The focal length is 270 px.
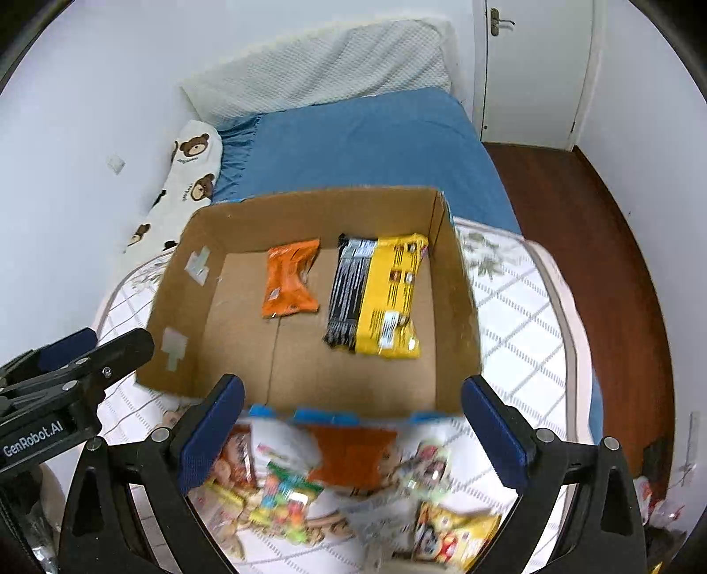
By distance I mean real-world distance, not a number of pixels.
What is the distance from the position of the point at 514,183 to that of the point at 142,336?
173.1 cm

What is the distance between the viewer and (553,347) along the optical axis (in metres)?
0.274

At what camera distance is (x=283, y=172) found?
0.991 meters

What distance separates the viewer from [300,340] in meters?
0.325

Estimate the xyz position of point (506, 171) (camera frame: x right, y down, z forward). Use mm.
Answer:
(936, -775, 1344)

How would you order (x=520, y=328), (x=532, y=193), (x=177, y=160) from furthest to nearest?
(x=532, y=193)
(x=177, y=160)
(x=520, y=328)

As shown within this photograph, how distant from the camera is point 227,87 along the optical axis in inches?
41.88

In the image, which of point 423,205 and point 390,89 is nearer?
point 423,205

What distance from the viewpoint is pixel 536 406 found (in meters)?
0.245

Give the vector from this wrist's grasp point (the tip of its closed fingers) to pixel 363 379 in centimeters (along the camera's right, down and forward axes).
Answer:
(1.0, 5.5, 16.7)

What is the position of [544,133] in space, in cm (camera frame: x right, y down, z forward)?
(134.1, -115.9, 129.0)

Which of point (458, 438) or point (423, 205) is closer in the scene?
point (458, 438)

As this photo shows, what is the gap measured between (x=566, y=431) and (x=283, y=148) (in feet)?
4.312

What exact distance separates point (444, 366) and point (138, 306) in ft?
1.581

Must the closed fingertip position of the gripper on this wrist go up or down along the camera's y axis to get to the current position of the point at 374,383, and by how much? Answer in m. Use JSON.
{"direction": "down", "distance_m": 0.058}

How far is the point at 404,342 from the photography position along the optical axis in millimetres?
287

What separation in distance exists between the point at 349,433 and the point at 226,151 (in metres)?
1.445

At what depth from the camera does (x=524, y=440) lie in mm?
62

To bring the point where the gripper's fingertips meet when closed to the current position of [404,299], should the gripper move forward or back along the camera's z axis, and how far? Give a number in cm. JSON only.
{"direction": "forward", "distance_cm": 16.5}

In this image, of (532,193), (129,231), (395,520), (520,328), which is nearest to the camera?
(395,520)

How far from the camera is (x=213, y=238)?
36.3 cm

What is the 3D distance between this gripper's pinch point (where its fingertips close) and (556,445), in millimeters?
95

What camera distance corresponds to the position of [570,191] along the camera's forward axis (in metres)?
1.208

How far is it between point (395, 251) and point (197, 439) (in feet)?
0.972

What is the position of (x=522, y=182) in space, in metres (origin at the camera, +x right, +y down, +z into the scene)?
(1.007, -0.694, 1.293)

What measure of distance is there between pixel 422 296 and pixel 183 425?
0.304 meters

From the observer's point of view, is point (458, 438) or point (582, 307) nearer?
point (458, 438)
